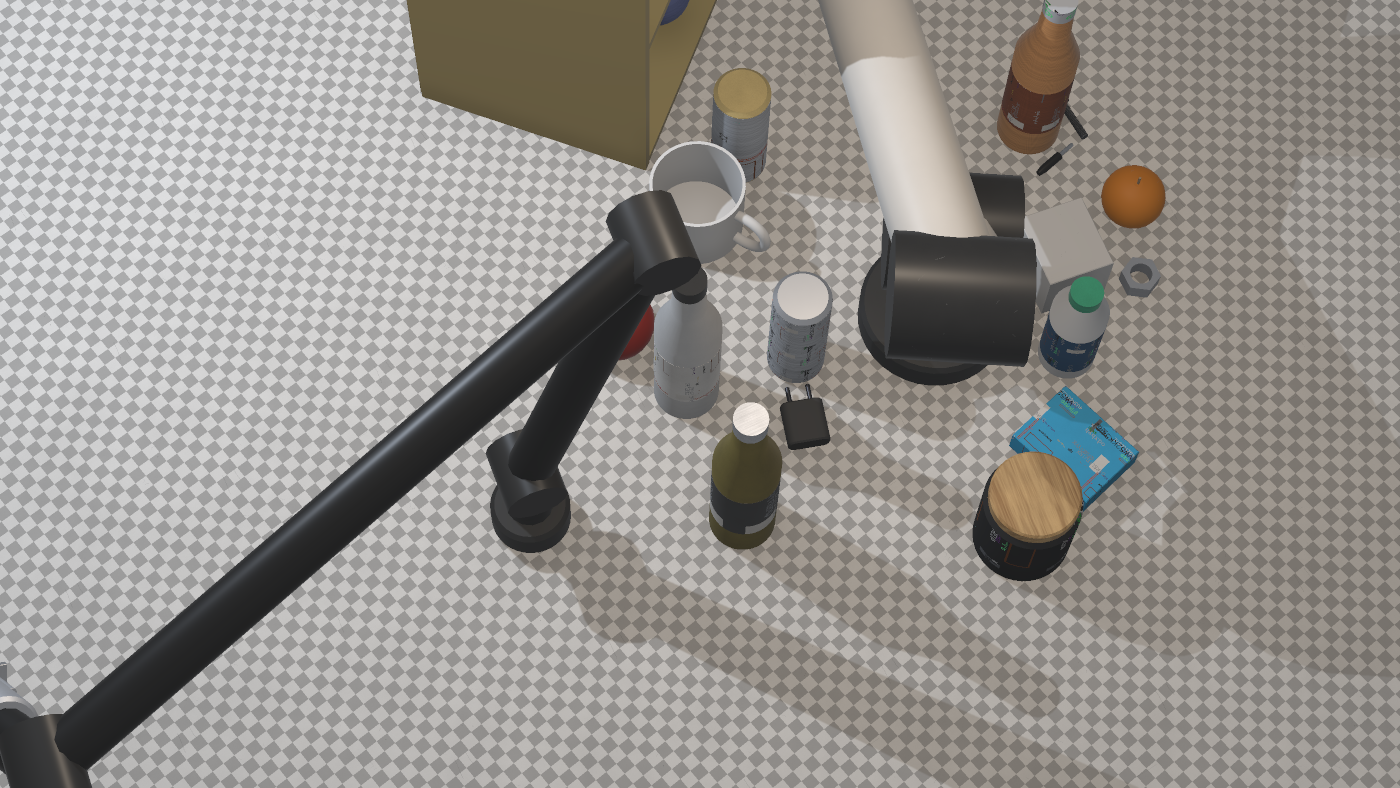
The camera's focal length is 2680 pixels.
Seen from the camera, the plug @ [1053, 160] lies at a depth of 8.4 ft.
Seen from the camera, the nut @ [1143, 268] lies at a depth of 8.2 ft.
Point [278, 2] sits 8.6 ft from the camera.
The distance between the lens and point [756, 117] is 8.0 ft.
